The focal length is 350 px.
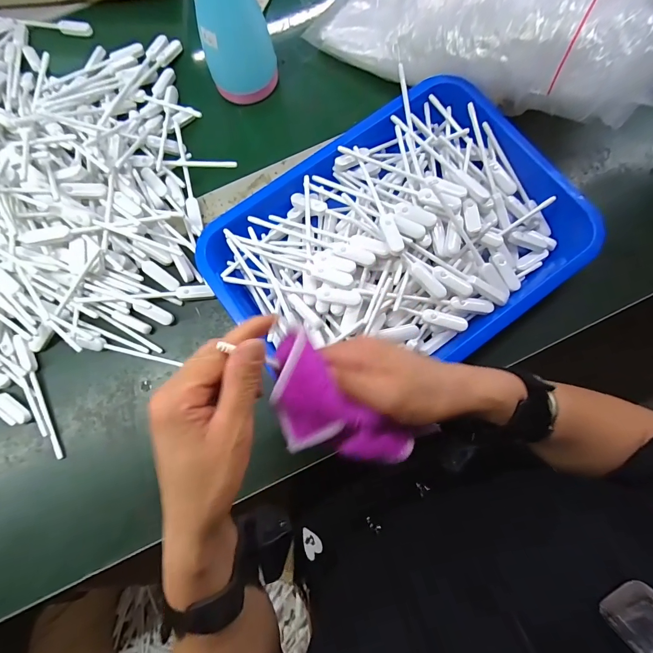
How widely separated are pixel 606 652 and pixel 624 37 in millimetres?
446

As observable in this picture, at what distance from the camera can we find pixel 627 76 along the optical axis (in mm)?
319

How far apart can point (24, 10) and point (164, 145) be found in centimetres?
31.4

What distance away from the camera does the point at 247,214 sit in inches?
15.06

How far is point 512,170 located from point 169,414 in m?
0.421

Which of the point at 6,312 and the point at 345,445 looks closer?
the point at 345,445

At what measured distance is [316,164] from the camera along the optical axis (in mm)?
387

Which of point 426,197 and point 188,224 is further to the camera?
point 188,224

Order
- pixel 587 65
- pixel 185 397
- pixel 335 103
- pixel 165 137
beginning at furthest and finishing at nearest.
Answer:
pixel 335 103 > pixel 165 137 > pixel 587 65 > pixel 185 397

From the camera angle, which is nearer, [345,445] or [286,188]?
[345,445]

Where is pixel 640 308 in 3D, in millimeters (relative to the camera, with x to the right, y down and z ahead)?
(1046, -60, 1171)

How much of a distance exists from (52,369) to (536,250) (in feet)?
1.807

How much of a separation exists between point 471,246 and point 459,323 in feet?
0.262

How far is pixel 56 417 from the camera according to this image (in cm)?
38.3

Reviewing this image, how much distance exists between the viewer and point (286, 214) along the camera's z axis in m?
0.399

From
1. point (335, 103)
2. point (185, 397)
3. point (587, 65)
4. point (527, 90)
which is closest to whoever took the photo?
point (185, 397)

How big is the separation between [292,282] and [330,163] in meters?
0.143

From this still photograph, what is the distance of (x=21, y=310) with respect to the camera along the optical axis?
0.377 metres

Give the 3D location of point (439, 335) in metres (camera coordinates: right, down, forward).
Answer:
(0.118, 0.009, 0.367)

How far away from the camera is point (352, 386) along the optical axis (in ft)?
0.753

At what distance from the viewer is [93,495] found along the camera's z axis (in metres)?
0.372

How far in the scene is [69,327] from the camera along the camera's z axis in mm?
377

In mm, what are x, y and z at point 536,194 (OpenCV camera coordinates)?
(232, -146, 389)
